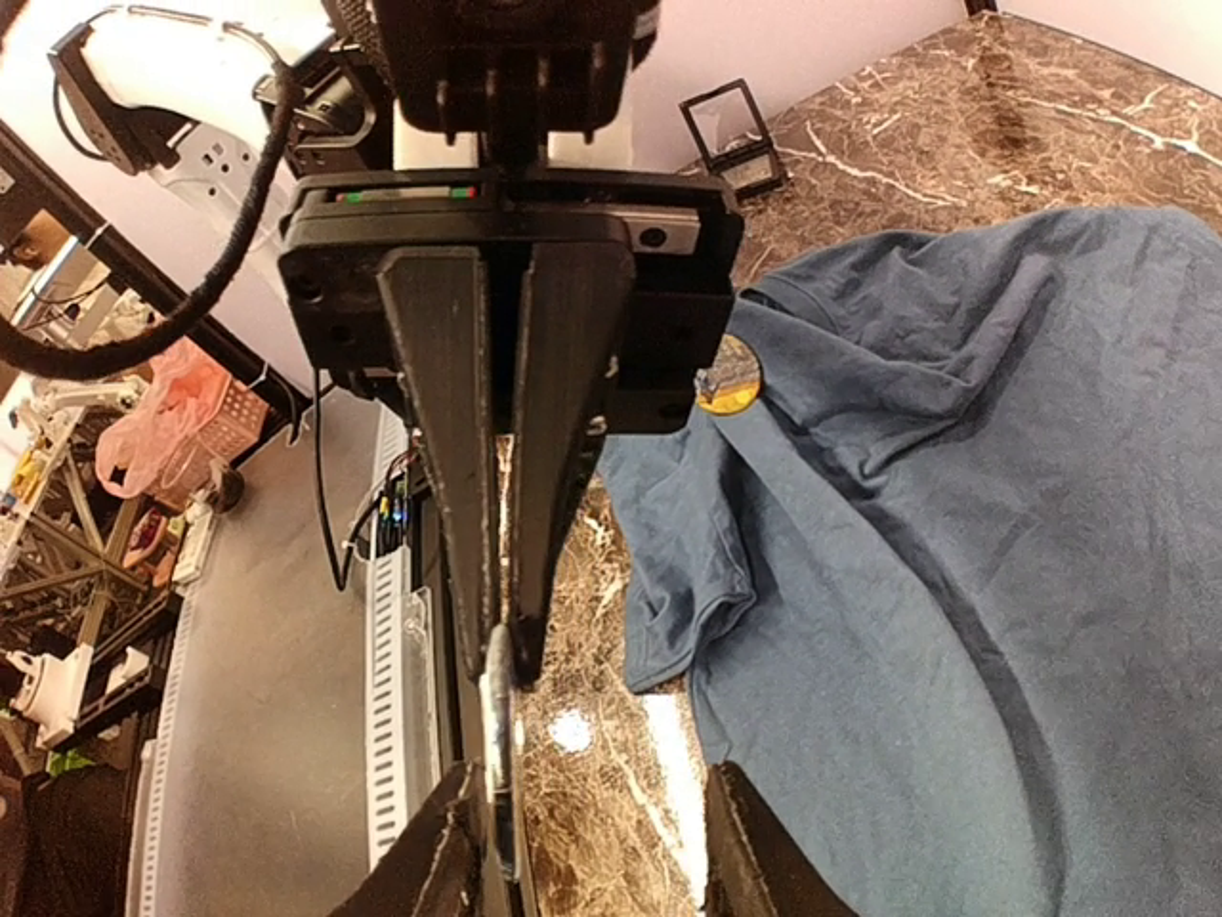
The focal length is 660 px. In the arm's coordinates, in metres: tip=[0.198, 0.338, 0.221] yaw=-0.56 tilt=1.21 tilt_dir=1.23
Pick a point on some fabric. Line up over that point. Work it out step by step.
Fabric: at (986, 390)
Going straight down, the gripper lands at: (843, 855)
Offset right in the image ≈ 0.129 m
Offset up in the image ≈ 0.211 m
Image right, in the arm's axes = (cos(yaw), sin(yaw)) = (cos(-0.56), sin(-0.56)) = (0.847, -0.531)
Image up, in the arm's axes = (-sin(yaw), cos(yaw)) = (0.531, 0.847)
Move = offset right × image right + offset up × image up = 0.129 × (0.847, -0.531) + 0.211 × (0.531, 0.847) = (0.221, 0.110) m
Target = tip + move = (0.198, 0.338) + (0.221, 0.110) = (0.419, 0.448) m
Length of the move = √(0.221² + 0.110²) = 0.247 m
Lined up before moving (within 0.02 m)? 0.247 ≥ 0.02, so no
